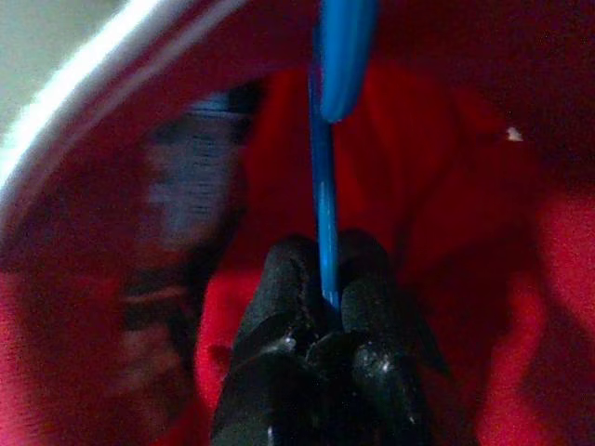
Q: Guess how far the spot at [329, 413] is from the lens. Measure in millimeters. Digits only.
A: 58
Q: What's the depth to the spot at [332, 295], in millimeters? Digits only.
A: 72
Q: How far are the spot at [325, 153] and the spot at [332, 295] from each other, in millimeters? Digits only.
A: 27
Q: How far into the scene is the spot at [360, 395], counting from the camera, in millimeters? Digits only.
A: 59
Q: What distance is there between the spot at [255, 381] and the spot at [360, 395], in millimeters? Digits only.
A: 17
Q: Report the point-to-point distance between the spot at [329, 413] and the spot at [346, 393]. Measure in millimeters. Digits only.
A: 4
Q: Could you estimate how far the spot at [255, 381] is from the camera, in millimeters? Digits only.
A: 57
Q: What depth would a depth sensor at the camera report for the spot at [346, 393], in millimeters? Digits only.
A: 60
